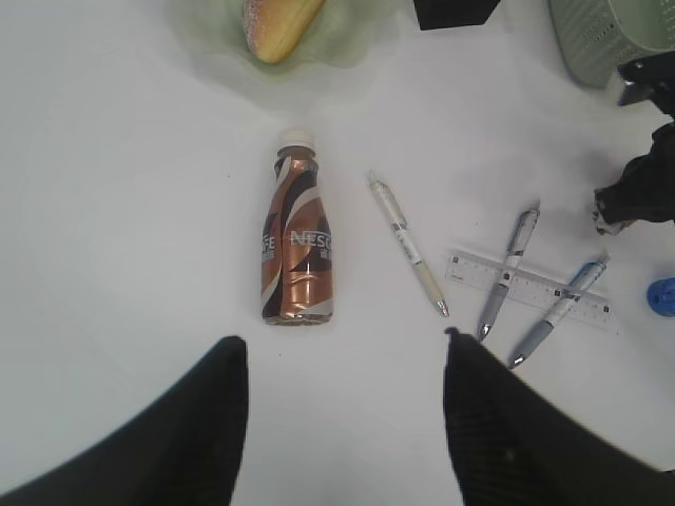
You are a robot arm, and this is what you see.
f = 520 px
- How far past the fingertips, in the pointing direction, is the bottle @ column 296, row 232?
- Measured along the approach axis, the fingertips are short of the bottle @ column 296, row 232 by 0.278 m.
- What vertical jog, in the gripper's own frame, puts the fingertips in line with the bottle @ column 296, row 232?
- The gripper's vertical error to the bottle @ column 296, row 232, expressed in its own frame, is 0.070 m down.
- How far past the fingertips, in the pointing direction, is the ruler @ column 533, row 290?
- Measured along the approach axis, the fingertips are short of the ruler @ column 533, row 290 by 0.328 m.
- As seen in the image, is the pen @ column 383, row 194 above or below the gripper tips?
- The pen @ column 383, row 194 appears above the gripper tips in the image.
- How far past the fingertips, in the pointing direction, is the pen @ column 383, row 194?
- Measured along the approach axis, the fingertips are short of the pen @ column 383, row 194 by 0.354 m.
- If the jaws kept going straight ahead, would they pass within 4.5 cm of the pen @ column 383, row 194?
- no
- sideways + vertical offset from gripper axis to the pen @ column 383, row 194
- To center the pen @ column 383, row 194 on the tool axis, the gripper moves 0.036 m right and 0.061 m down.
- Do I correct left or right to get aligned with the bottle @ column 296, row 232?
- Relative to the gripper, the bottle @ column 296, row 232 is on the left.
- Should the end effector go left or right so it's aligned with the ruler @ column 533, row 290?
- Horizontally, the ruler @ column 533, row 290 is offset from the gripper to the right.
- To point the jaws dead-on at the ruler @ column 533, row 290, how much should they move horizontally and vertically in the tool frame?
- The alignment correction needed for the ruler @ column 533, row 290 in the gripper's frame is 0.173 m right and 0.145 m down.
